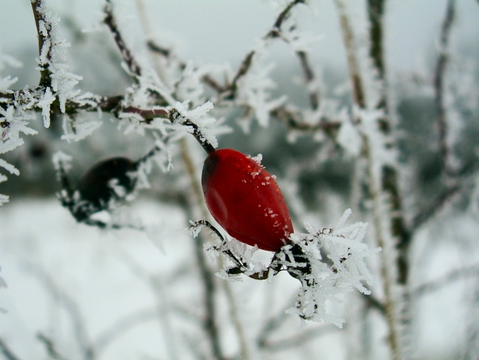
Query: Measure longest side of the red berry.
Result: 1.8 cm
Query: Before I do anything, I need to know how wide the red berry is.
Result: 1.1 cm
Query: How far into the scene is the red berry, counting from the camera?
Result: 6.9 cm
